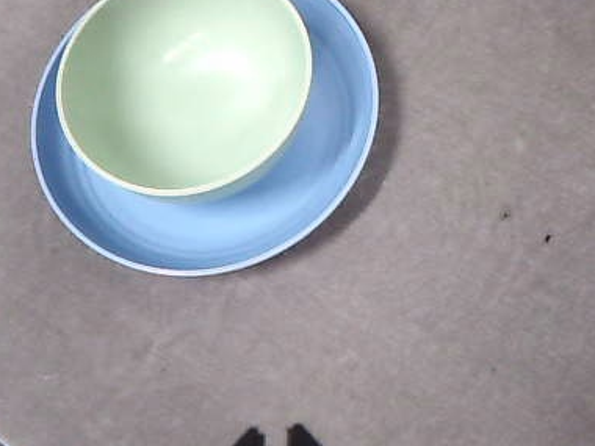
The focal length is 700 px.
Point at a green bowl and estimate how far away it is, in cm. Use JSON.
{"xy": [182, 88], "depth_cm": 43.8}
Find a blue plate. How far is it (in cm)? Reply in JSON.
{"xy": [154, 235], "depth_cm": 41.8}
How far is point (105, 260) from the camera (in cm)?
42.7
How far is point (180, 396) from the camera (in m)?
0.396
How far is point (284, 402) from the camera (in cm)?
38.6
